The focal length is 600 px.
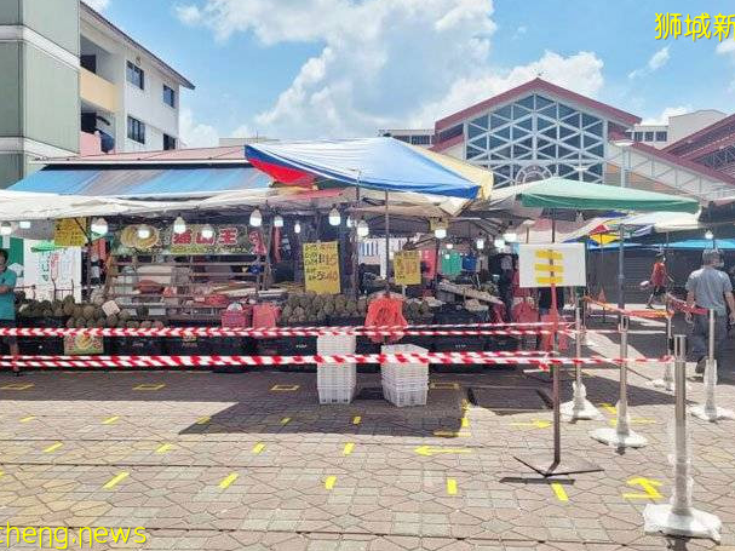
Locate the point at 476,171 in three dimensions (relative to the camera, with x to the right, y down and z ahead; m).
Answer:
(1.88, -1.80, 10.40)

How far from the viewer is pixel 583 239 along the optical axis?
21630mm

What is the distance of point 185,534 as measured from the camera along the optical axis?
13.7 feet

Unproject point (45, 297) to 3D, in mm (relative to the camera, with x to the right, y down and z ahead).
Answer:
(-10867, 735, 20170)

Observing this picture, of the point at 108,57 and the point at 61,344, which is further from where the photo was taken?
the point at 108,57

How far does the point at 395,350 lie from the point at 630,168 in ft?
85.8

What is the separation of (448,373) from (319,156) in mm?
4108

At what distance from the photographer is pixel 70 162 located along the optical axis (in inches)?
723

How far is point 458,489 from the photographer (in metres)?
4.97

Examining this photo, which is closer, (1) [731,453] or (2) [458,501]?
(2) [458,501]

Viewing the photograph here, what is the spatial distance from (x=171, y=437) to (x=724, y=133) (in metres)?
32.9

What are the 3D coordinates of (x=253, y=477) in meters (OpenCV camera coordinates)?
(-0.99, 1.76, 5.22)

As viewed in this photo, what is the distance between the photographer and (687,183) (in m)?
29.8

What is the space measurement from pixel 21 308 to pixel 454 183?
855 cm

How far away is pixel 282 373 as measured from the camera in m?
10.1

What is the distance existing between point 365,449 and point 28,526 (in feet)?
9.65

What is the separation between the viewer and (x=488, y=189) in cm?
965

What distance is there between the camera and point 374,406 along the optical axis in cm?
774

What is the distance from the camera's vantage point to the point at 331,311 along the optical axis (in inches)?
406

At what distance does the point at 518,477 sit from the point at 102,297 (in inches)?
367

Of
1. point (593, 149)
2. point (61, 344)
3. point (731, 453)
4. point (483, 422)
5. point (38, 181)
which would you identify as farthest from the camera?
point (593, 149)

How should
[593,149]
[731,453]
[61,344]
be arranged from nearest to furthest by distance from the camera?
[731,453]
[61,344]
[593,149]
